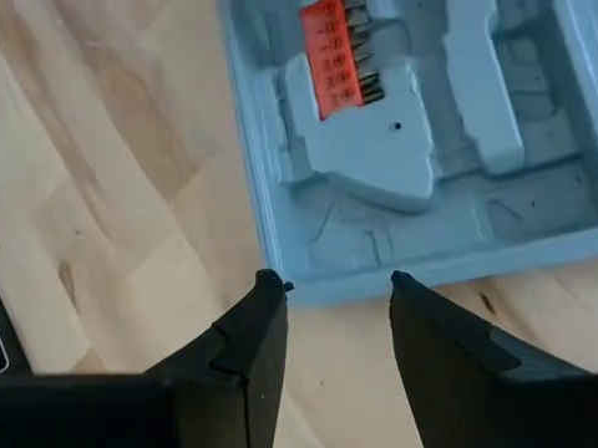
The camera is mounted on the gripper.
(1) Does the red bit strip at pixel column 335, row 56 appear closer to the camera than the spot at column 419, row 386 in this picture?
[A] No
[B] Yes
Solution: A
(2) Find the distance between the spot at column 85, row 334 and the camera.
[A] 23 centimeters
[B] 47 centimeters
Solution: A
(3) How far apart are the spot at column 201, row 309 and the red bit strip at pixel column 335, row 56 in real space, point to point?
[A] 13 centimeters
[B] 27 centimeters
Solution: A
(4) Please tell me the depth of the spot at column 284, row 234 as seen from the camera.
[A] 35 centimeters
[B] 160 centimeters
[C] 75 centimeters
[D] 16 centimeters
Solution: D
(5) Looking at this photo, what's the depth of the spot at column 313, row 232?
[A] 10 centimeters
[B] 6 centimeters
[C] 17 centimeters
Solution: C
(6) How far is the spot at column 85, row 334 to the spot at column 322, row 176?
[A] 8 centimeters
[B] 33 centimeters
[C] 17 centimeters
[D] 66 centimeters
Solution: C
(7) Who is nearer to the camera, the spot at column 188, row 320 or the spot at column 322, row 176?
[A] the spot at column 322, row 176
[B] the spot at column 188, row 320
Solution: A
